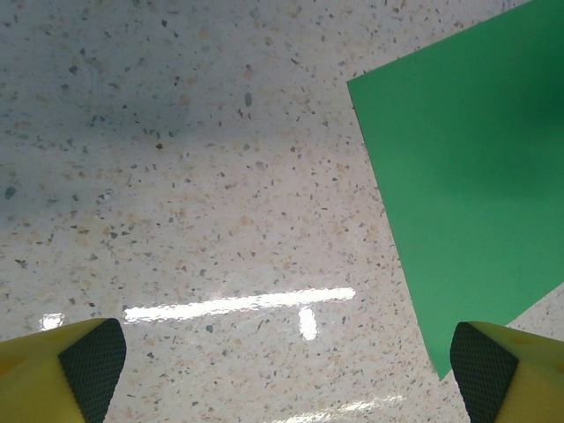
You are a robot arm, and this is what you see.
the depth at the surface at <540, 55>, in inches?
Approximately 7.8 in.
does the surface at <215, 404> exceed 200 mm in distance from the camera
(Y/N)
N.
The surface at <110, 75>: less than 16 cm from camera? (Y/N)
Y.
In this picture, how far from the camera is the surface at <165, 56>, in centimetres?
Approximately 13.0 cm.
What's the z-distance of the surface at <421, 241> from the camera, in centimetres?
Approximately 19.5 cm.
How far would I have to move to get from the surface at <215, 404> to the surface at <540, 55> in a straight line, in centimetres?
Approximately 26.3 cm.
